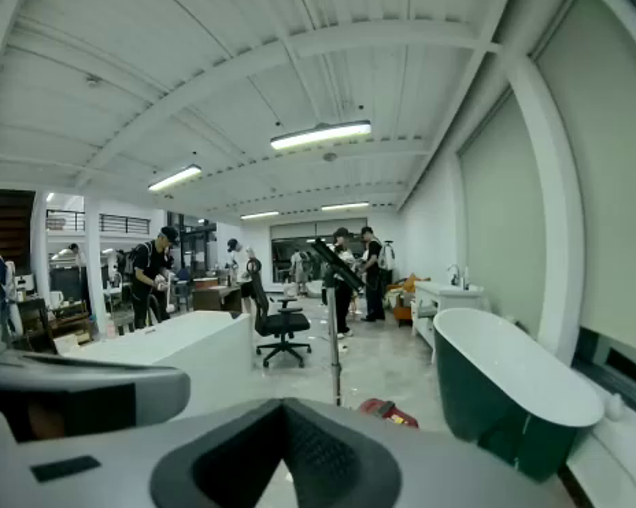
Operator: Please report the distance between the lens and the red canister located at 392,411. [centimeters] Tell me briefly.
Robot: Somewhere near 71 cm.
Operator: Along the viewing direction, how far away is the point at 303,117, in centimeters? Answer in a sentence.
Robot: I'd estimate 249 cm.
Operator: Between the point at 221,203 and the point at 161,181, which is further from where the shot was taken? Answer in a sentence.
Robot: It would be the point at 221,203.
Operator: Roughly how far is the red canister located at 392,411 from the point at 303,117 in the actual scene, in centimeters? Tell me briefly.
Robot: Looks like 302 cm.
Operator: Between the point at 307,155 and the point at 315,203, what's closest to the camera? Answer in a sentence.
Robot: The point at 307,155 is in front.
Operator: How far is the point at 307,155 located from the point at 302,208, in centimeters? Tell me briefly.
Robot: Close to 200 cm.
